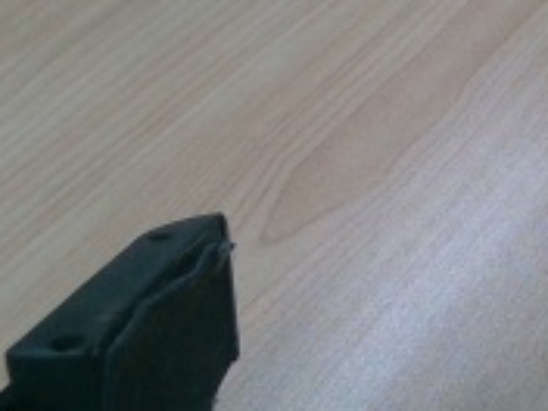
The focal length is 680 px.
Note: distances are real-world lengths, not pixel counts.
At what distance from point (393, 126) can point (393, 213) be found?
30 millimetres

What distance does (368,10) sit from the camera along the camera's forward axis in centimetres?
21.7

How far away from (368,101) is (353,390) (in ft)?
0.284

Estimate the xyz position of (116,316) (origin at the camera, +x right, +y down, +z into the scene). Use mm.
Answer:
(-16, 11, 75)

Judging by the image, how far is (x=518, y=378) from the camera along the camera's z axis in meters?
0.126

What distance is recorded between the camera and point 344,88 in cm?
19.6

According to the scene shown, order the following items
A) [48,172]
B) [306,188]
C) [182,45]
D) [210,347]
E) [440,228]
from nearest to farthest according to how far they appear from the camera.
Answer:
1. [210,347]
2. [440,228]
3. [306,188]
4. [48,172]
5. [182,45]

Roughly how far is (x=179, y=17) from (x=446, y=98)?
10.4 cm

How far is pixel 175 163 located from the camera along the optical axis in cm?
19.5

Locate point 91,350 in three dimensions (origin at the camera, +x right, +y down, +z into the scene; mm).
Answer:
(-17, 14, 70)

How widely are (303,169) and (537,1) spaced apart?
9.3cm

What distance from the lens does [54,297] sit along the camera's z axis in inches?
6.91

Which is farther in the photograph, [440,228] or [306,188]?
[306,188]

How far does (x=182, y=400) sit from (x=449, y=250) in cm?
8.3

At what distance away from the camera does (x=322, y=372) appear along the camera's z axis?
14.1 cm

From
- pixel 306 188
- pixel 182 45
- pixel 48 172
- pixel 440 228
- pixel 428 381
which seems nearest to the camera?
pixel 428 381

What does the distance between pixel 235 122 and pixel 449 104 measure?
6.1 centimetres

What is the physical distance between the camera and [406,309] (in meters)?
0.144

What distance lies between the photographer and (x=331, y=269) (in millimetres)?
157

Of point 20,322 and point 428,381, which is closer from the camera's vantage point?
point 428,381

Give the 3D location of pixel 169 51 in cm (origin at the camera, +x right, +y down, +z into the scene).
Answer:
(-3.2, -4.9, 23.0)

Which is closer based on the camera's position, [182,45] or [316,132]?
[316,132]

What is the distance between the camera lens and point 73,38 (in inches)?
9.82
